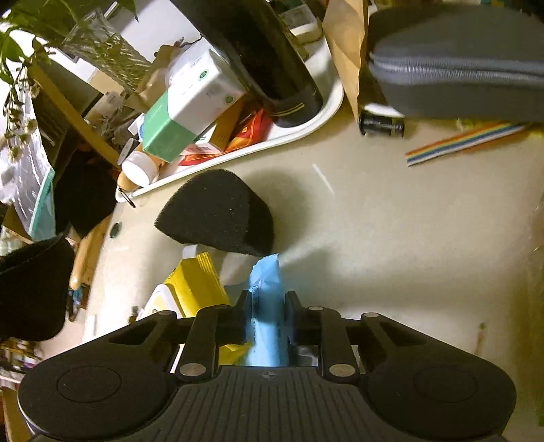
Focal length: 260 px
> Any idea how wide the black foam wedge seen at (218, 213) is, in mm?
around 71 millimetres
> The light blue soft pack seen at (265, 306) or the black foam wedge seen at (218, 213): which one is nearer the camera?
the light blue soft pack
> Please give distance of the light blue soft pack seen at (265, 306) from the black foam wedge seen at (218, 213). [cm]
around 9.8 centimetres
